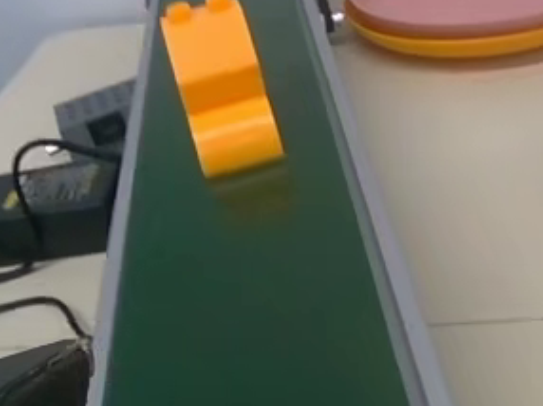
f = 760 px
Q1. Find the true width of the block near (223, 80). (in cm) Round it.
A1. 3cm

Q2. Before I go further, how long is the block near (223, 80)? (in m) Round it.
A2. 0.07m

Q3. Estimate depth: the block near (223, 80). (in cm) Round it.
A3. 29cm

